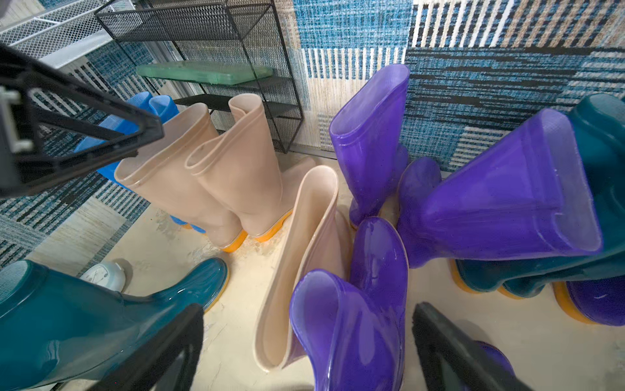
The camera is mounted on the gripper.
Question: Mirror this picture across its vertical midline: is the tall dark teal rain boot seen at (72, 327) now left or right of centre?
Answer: right

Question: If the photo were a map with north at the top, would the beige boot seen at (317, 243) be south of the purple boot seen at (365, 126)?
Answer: yes

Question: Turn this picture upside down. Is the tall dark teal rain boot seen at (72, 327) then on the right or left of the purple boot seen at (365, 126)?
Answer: right

